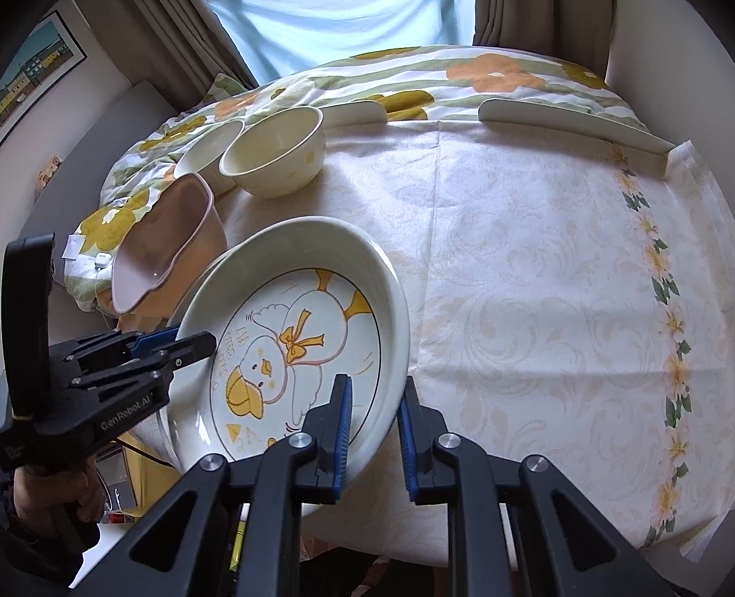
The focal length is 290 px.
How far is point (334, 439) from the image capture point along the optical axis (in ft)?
0.261

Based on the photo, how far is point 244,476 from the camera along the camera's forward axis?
6.6 centimetres

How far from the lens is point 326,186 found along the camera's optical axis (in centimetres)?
26.7

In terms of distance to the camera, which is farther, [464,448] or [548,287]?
[548,287]

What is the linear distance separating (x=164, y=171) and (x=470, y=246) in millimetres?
987

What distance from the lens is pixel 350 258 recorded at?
0.151 metres

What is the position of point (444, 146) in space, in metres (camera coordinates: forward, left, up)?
(0.254, -0.075, 0.151)

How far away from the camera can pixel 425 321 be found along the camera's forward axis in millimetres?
184

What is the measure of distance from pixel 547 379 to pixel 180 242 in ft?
1.273

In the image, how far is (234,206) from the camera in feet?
0.976

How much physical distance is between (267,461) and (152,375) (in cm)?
10.0

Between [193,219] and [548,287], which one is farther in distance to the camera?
[193,219]

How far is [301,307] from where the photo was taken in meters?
0.166

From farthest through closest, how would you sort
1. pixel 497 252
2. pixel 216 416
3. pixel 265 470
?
1. pixel 497 252
2. pixel 216 416
3. pixel 265 470

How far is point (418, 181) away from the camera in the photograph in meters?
0.241

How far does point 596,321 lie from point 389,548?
198 mm

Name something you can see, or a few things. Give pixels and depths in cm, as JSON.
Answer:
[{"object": "cloth-covered table", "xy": [536, 272], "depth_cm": 18.0}]

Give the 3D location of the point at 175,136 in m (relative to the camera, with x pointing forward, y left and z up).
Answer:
(0.775, 0.702, 0.604)
